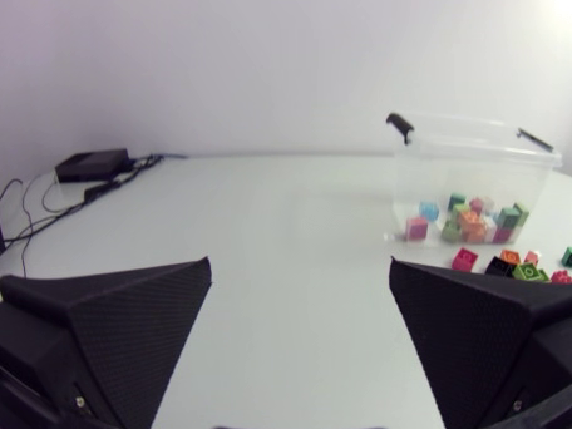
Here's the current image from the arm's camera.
A string stretched from the container seen at column 471, row 177 to the surface at column 341, row 254 would measure 220 mm.
The surface at column 285, row 146 appears at a camera distance of 769 mm.
The depth of the surface at column 63, row 99 is 690 mm.
The camera sees the container seen at column 471, row 177 at a depth of 331 mm.
